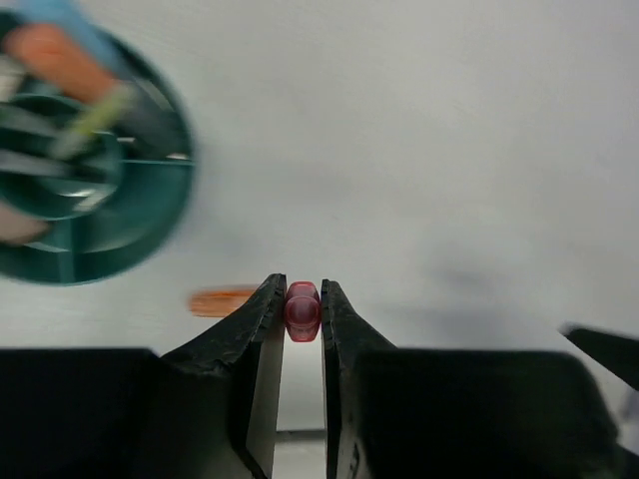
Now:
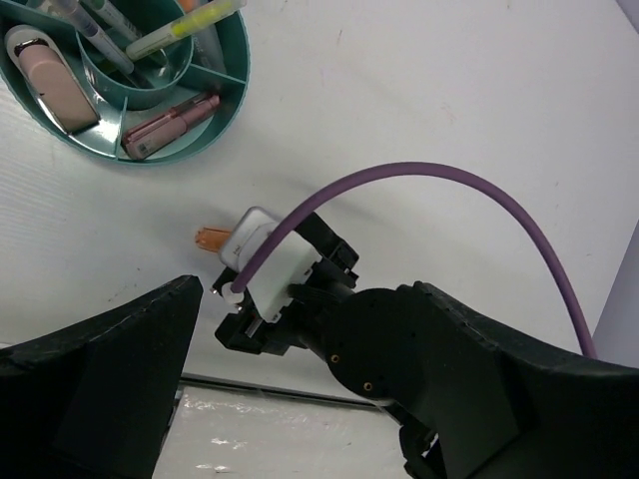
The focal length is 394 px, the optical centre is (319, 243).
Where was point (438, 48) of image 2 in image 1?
[435, 39]
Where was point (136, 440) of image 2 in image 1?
on the gripper
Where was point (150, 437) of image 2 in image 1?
on the gripper
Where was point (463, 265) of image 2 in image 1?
[494, 274]
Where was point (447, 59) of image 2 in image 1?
[447, 49]
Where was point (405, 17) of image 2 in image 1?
[389, 13]
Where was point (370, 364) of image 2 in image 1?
out of view
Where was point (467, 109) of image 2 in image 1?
[479, 101]
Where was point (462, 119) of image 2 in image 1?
[474, 114]
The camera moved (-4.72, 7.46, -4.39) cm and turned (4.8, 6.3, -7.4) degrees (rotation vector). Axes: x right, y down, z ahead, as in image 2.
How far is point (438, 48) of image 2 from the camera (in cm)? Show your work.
In image 1: (435, 39)
Lens distortion: small
Without the rotation = (435, 39) rotated by (-4.8, -6.3, 7.4) degrees = (407, 97)
Shift in y = 97 - 48 = 49 px
Pixels from centre = 97 - 243 = -146 px
Depth = (focal length * move down - pixels from centre * move ahead) / shift = (394 * 7.46 - (-146) * (-4.39)) / 49 = (2939.24 - 640.94) / 49 = 2298.3 / 49 = 46.9 cm
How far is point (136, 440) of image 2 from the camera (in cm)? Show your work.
In image 1: it moves with the camera, so can't triangulate
Depth ~ 10.0 cm
